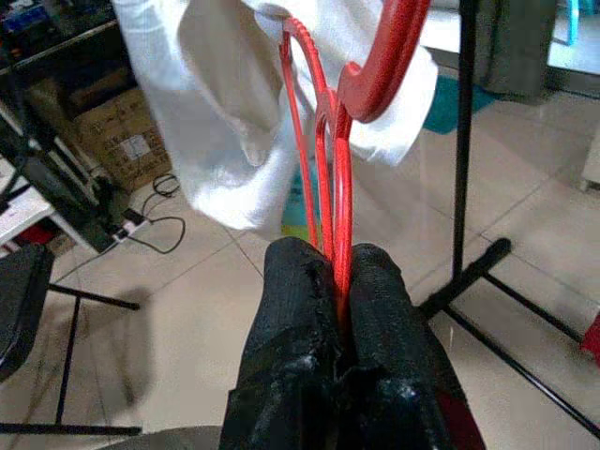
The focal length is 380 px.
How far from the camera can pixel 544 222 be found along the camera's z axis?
985 millimetres

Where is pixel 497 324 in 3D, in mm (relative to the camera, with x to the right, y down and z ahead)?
(436, 233, 840)

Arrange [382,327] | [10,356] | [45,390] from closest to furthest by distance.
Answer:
[382,327]
[10,356]
[45,390]

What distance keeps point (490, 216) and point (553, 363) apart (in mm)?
414

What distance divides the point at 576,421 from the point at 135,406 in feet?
3.138

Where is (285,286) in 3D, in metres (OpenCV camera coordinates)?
(-0.003, 0.012, 0.071)

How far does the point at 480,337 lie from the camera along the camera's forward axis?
828mm

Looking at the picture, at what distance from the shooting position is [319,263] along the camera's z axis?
0.249ft

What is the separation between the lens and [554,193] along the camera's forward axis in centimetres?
104.3

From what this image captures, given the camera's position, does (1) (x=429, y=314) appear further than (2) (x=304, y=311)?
Yes

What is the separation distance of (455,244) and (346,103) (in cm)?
81.3

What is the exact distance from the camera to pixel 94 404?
0.968m

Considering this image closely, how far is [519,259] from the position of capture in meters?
0.931

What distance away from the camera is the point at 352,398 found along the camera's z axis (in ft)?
0.190

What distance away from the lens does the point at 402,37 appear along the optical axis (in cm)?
5.2

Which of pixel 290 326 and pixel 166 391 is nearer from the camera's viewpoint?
pixel 290 326

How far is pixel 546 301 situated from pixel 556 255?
13.8 cm

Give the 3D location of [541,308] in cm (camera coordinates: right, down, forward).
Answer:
(52.8, 19.5, 82.9)

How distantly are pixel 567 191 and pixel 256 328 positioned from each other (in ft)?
4.024

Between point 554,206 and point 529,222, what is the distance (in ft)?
0.293

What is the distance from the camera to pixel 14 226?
1198mm

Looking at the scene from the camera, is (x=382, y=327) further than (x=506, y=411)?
No

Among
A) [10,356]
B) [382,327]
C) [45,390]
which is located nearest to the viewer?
[382,327]
